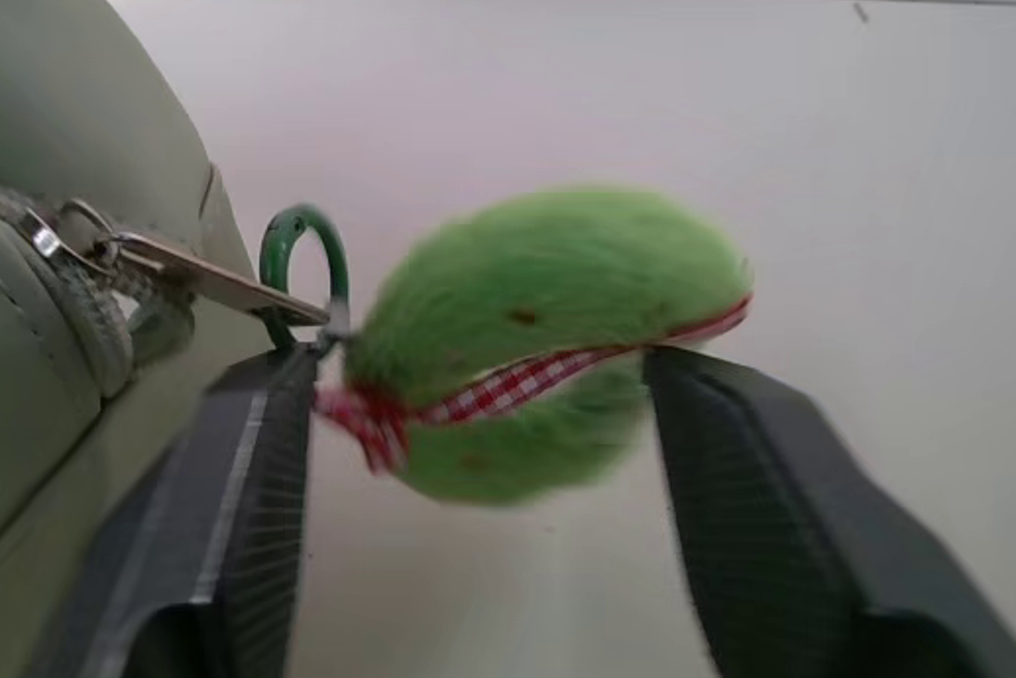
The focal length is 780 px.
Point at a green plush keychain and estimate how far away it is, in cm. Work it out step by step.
Position in the image: (494, 392)
Opposite edges: (403, 480), (656, 195)
Size in pixels = √((656 − 403)² + (480 − 195)²) = 381 px
Physical size ≈ 5.1 cm
Distance = focal length × physical size ÷ size in pixels = 780 × 5.1 ÷ 381 = 10.4 cm
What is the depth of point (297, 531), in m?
0.08
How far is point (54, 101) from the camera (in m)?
0.10
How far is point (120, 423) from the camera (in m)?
0.10
